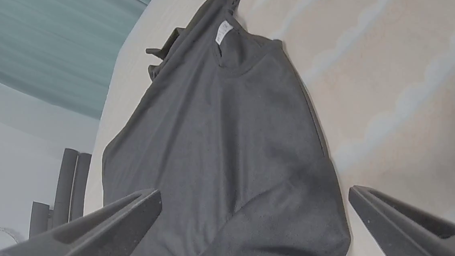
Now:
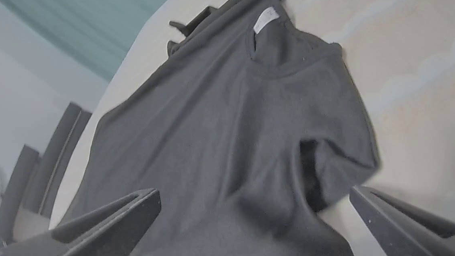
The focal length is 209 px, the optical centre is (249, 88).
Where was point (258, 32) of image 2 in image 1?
[219, 43]
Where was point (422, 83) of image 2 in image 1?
[338, 53]
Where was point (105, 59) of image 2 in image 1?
[89, 97]
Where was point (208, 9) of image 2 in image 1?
[176, 30]
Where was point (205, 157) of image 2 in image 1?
[203, 149]
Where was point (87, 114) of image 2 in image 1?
[86, 155]
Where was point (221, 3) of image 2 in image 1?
[185, 23]
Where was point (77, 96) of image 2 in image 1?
[71, 141]
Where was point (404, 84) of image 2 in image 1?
[326, 56]
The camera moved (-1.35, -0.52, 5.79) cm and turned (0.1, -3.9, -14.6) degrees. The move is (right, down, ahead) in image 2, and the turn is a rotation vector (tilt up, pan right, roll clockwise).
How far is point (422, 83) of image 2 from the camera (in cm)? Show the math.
Match in image 1: (338, 53)
Lens distortion: too large to triangulate
Depth by eye ≈ 10.5 cm
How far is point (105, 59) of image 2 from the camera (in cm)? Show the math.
Match in image 1: (89, 97)
Lens distortion: too large to triangulate
Depth by eye ≈ 206.0 cm
